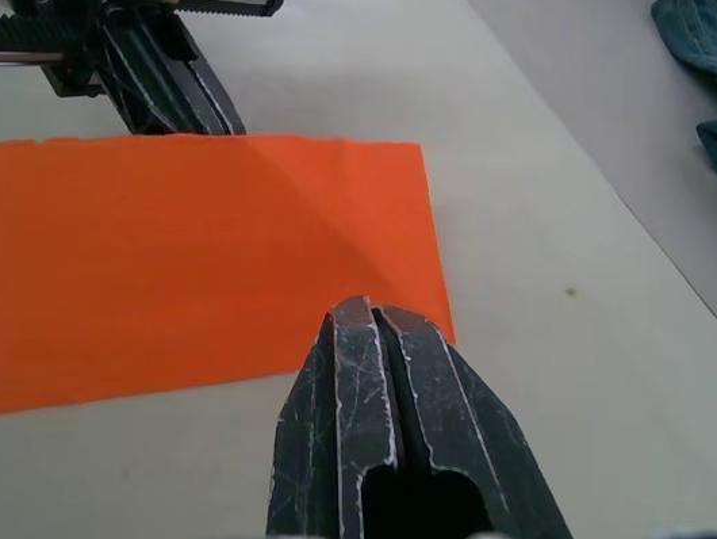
Camera-to-spot at pixel x=533, y=469 range in centimeters? Digits only.
6.3
I'd like to know the distance between the spot at pixel x=43, y=31 and the spot at pixel x=164, y=67. (in centimeters) Digits only.
3.6
How far away does the spot at pixel x=164, y=67 sit from the point where this was shot in centimeters? Digits only.
15.7
what depth is the spot at pixel x=422, y=387 at
(in centimeters) Digits only.
6.8
Estimate how far from the lens the spot at pixel x=137, y=23 is. (in centimeters) Digits only.
15.7
how far apart the spot at pixel x=520, y=466 and the spot at pixel x=188, y=109
(in centimeters) Digits only.
13.8
Looking at this photo, what's the depth of the spot at pixel x=188, y=109 in centimeters? Digits only.
15.7
